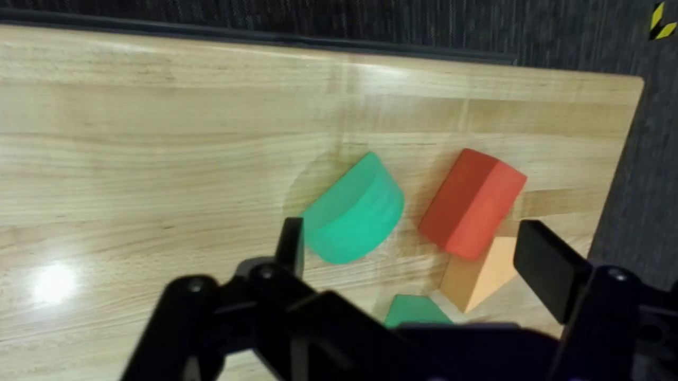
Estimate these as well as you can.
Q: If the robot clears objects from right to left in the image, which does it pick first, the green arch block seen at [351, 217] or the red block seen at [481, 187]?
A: the red block
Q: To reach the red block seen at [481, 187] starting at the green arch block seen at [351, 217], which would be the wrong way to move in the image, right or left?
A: left
